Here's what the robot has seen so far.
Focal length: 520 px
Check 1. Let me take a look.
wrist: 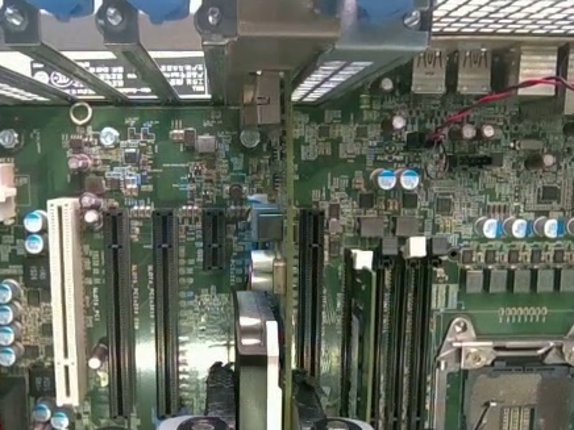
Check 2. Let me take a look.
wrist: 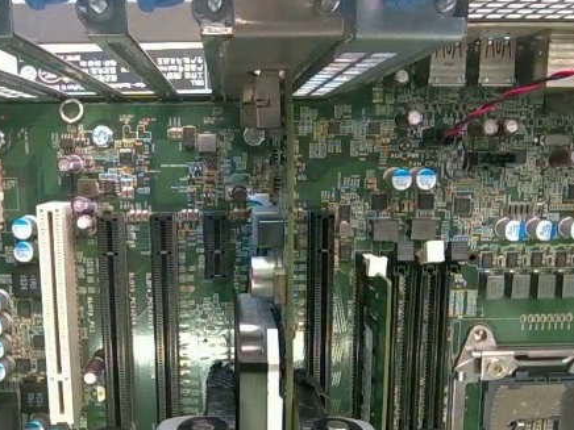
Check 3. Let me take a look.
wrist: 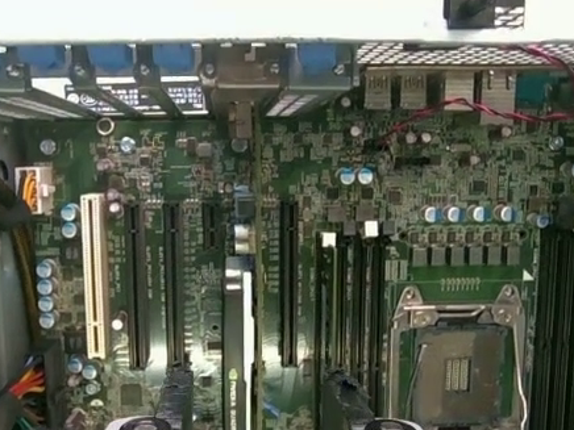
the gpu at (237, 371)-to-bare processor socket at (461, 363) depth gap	3.5 inches
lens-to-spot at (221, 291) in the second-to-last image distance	8.1 inches
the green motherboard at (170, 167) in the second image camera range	7.8 inches
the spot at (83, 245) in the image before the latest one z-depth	7.8 inches
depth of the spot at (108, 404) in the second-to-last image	8.0 inches
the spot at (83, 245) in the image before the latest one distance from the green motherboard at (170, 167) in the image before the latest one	1.8 inches
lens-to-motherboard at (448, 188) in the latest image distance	11.4 inches
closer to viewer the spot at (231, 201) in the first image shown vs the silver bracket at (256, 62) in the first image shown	the silver bracket at (256, 62) in the first image shown
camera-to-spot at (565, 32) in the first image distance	7.4 inches
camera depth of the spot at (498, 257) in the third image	11.4 inches
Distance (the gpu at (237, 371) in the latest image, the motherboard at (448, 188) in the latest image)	6.1 inches
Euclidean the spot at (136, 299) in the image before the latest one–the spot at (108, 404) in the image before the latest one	1.8 inches
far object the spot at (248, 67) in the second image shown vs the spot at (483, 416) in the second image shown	the spot at (483, 416) in the second image shown
